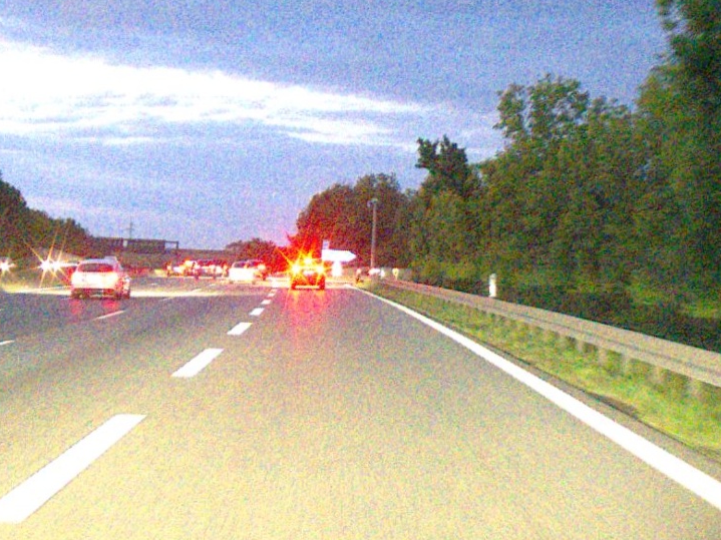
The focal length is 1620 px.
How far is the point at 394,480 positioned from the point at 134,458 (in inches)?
92.3

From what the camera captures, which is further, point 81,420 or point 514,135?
point 514,135

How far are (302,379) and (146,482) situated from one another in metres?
10.0

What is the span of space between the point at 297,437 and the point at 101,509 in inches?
168

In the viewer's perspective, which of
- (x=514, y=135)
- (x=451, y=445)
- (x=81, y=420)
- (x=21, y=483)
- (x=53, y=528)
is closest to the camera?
(x=53, y=528)

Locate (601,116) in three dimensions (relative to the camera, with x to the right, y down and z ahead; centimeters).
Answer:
(830, -505, 5571)

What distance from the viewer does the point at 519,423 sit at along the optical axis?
51.4 feet

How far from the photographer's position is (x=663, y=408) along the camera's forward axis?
1696 centimetres

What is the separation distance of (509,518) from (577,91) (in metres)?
56.9

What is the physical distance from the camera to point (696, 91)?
26.7 metres

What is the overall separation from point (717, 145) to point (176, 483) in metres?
15.6

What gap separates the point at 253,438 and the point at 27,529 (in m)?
5.00

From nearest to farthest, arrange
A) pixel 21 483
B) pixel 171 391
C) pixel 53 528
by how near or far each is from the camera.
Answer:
pixel 53 528 < pixel 21 483 < pixel 171 391

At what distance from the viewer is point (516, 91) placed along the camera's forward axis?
6729 centimetres

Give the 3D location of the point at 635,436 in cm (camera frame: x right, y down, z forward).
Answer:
(247, 143, 1448)

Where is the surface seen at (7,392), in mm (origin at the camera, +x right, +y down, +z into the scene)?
(-4028, 1337, 18586)

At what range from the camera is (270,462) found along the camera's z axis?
40.8 feet

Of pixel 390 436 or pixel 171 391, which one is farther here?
pixel 171 391

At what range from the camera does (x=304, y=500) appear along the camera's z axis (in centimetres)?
1043

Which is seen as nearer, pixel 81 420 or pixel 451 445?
pixel 451 445

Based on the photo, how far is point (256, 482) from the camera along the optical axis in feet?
37.1

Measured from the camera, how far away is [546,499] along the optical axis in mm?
10613

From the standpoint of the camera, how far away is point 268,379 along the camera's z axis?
69.8 feet
